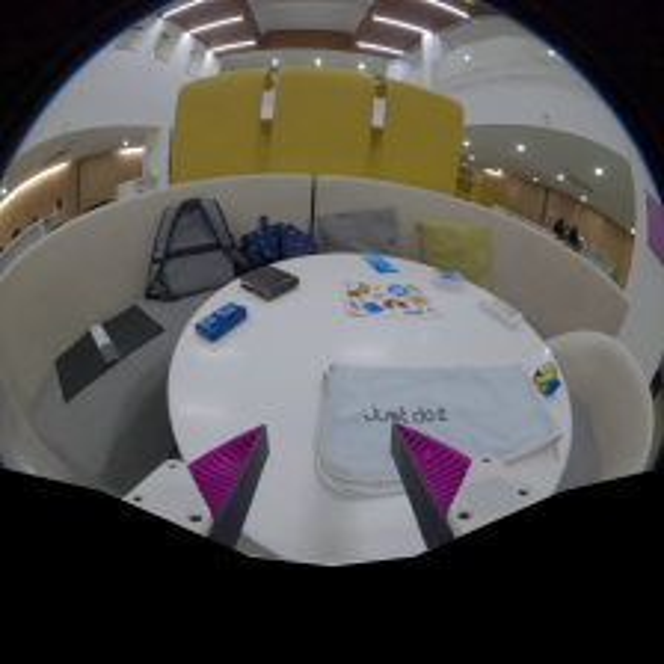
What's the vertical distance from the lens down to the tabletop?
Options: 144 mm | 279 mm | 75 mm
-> 279 mm
